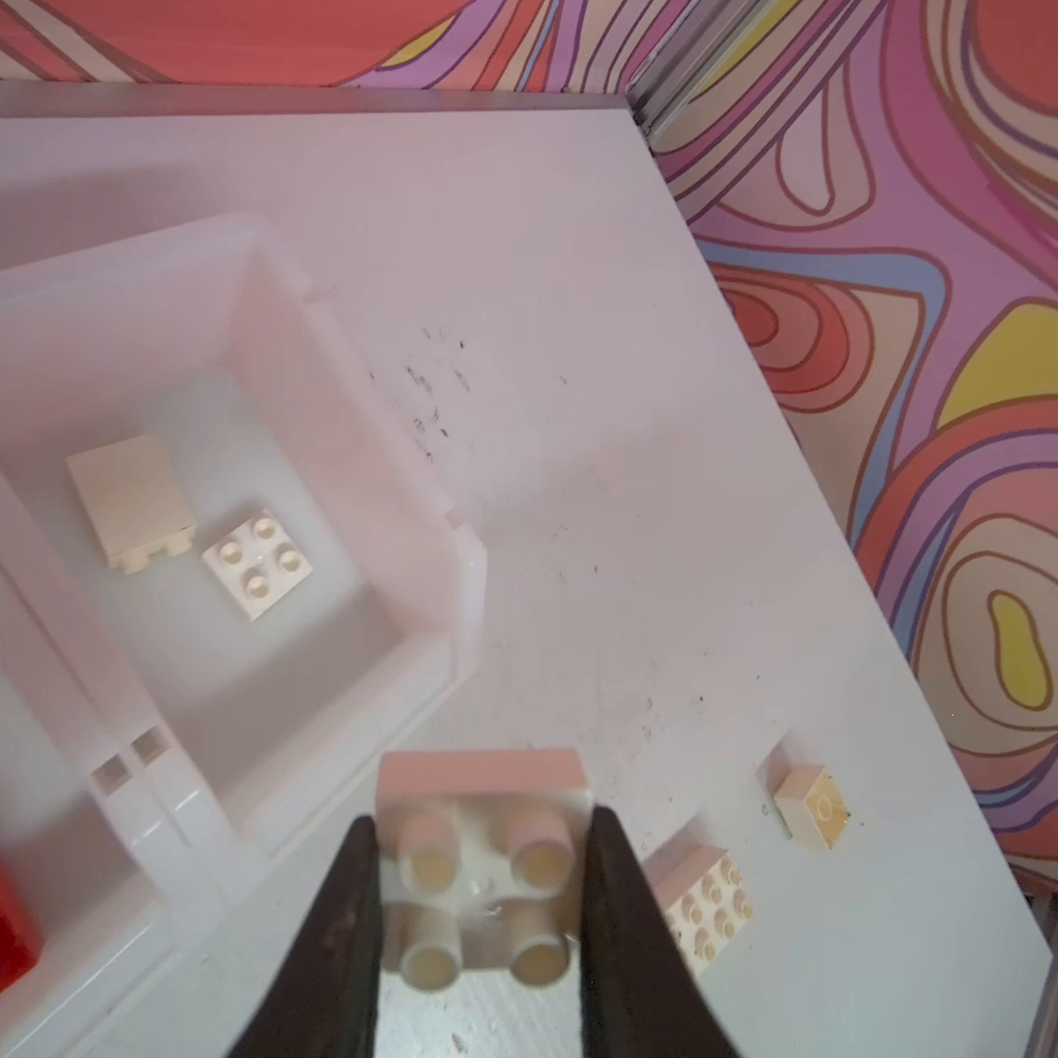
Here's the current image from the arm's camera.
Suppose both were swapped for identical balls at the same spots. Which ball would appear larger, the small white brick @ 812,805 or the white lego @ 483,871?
the white lego
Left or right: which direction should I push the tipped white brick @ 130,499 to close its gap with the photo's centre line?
right
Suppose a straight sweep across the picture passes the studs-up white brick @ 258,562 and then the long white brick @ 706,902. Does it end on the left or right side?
right
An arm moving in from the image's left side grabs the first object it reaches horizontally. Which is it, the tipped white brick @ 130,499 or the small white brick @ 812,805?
the tipped white brick
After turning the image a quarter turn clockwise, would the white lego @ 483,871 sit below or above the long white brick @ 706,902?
above
